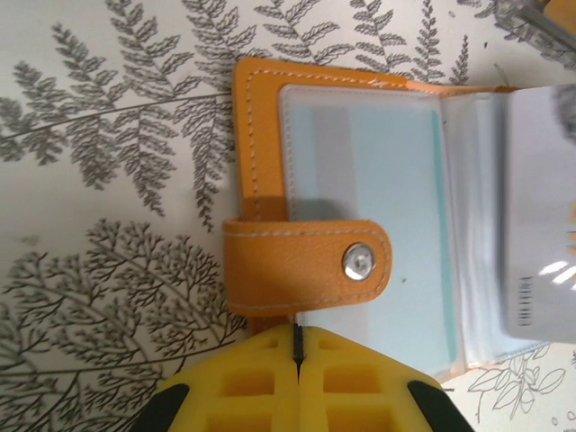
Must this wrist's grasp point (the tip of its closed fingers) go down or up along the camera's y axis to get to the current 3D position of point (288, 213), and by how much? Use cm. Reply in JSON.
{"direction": "up", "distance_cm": 3.5}

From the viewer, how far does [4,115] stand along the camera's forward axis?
2.90 inches

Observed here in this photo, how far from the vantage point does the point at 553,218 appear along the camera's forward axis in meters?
0.113

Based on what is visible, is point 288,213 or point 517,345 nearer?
point 288,213

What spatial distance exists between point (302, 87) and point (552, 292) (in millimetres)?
107

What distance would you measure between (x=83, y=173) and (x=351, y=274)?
67mm

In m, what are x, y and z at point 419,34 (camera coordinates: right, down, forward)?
(0.046, -0.066, 0.125)

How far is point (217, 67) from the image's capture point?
0.094 meters

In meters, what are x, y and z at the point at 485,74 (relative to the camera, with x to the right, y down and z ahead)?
(0.079, -0.058, 0.141)

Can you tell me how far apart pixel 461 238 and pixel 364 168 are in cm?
4.4

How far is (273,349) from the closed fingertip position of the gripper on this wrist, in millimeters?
18

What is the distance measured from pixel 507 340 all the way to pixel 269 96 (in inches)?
4.65

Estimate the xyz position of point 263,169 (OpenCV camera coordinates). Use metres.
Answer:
(-0.007, -0.012, 0.092)

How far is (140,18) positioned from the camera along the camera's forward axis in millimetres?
86

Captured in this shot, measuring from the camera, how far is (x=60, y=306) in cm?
7.7

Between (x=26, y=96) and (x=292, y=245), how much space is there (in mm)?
67

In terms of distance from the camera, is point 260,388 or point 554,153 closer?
point 260,388

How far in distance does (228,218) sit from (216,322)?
0.028m

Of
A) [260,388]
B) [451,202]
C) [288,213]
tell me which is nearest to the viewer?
[260,388]

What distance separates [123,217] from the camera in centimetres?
8.3

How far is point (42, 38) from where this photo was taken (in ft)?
0.252

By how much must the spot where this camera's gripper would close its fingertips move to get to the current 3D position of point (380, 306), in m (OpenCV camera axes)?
(0.025, -0.008, 0.010)

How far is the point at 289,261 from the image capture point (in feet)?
0.264

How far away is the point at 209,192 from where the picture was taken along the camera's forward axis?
92 millimetres

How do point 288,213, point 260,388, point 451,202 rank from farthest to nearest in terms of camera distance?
point 451,202 → point 288,213 → point 260,388

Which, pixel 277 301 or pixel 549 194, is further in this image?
pixel 549 194

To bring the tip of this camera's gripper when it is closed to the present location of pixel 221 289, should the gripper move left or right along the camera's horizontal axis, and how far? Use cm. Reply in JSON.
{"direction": "left", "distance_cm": 2.0}
